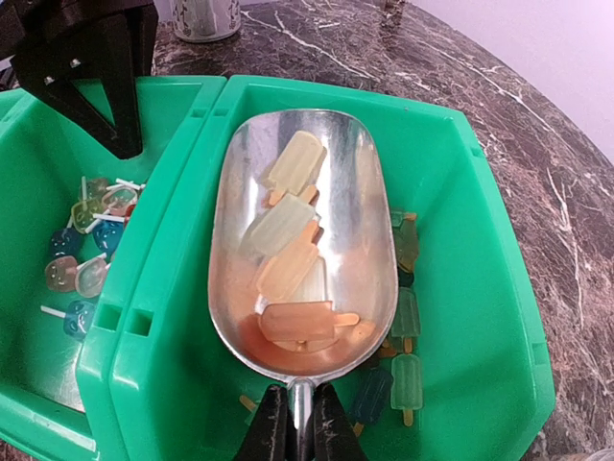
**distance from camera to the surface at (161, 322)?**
~7.4 cm.

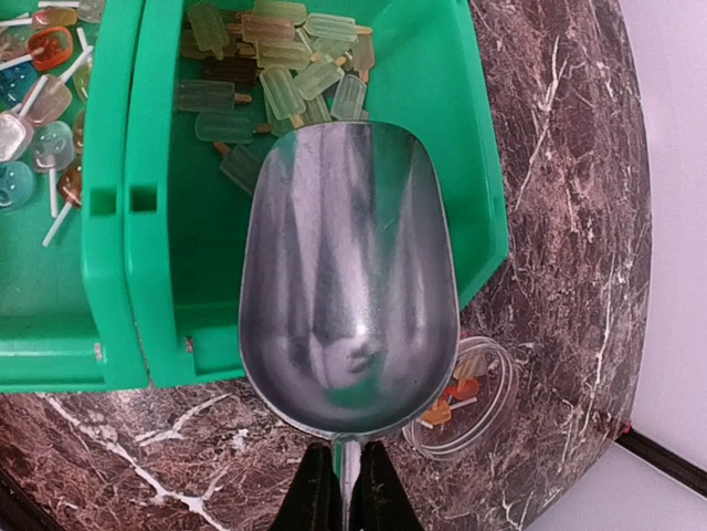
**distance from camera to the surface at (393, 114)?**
~16.8 cm.

